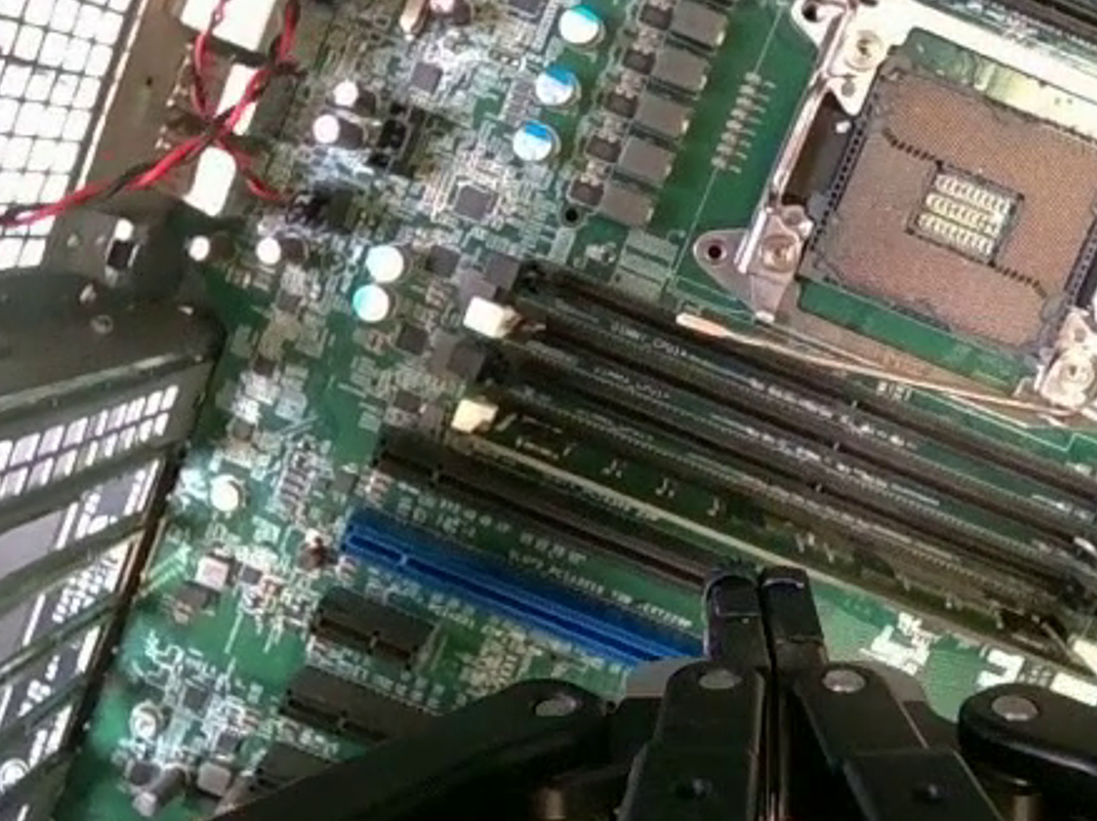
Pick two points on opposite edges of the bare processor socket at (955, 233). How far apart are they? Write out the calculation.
Real span ≈ 7.7 cm
Edges: (899, 371), (1034, 42)
Span in the image = √((1034 - 899)² + (371 - 42)²) = 356 px
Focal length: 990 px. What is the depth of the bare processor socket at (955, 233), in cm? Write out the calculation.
Distance from the camera = focal length × real span / span in the image = 990 × 7.7 / 356 = 21.4 cm
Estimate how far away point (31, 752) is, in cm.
21.2
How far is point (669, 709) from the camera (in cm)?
10.1
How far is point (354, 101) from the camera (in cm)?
20.5
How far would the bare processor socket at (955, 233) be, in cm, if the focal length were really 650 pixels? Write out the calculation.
Distance from the camera = focal length × real span / span in the image = 650 × 7.7 / 356 = 14.1 cm
